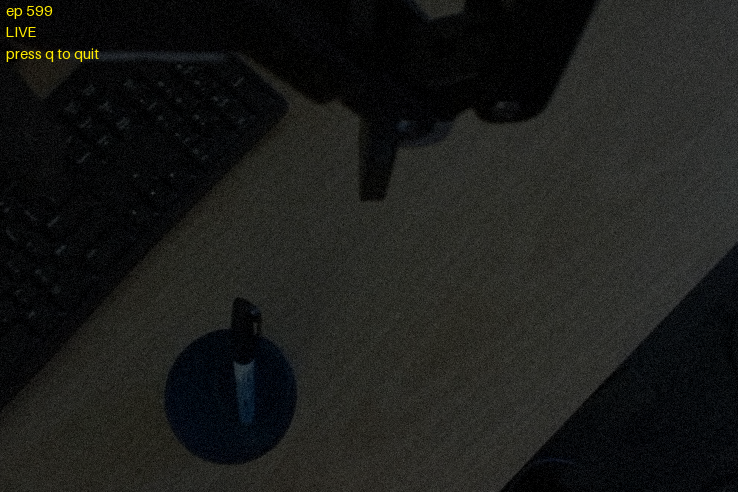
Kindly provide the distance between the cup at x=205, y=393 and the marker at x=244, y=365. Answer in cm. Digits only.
3.0
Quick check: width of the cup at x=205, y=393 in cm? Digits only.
7.5
